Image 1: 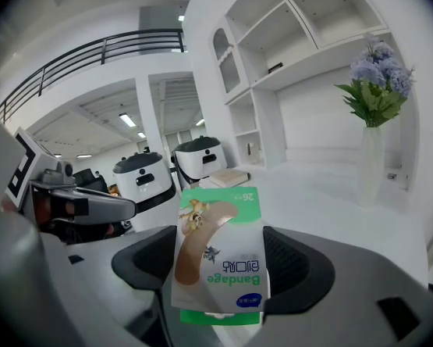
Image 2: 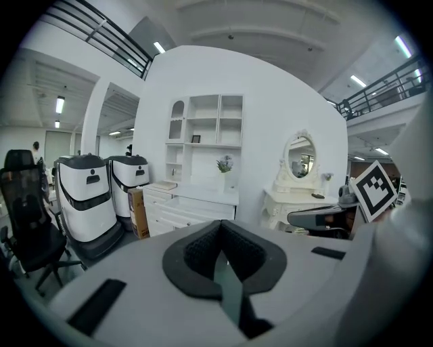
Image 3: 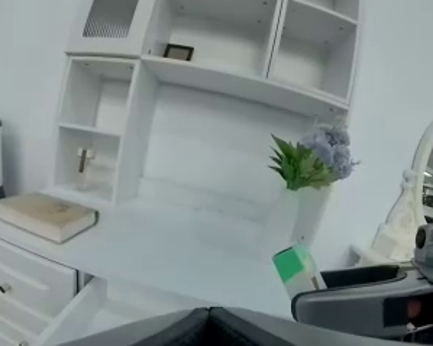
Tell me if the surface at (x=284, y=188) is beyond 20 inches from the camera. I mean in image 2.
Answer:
yes
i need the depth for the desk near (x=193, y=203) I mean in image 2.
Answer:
36.5 inches
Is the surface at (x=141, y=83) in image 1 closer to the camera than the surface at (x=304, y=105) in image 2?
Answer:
no
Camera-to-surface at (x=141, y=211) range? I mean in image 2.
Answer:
40.9 inches
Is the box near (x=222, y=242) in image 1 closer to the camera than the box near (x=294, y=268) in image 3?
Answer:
yes
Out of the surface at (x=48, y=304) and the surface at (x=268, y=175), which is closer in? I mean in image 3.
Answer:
the surface at (x=48, y=304)
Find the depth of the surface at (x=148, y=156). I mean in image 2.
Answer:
64.1 inches
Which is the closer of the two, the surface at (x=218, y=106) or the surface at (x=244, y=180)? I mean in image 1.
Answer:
the surface at (x=244, y=180)
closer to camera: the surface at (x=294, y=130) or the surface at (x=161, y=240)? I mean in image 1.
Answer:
the surface at (x=161, y=240)
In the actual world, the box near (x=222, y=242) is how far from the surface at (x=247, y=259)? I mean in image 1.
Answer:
0.8 inches
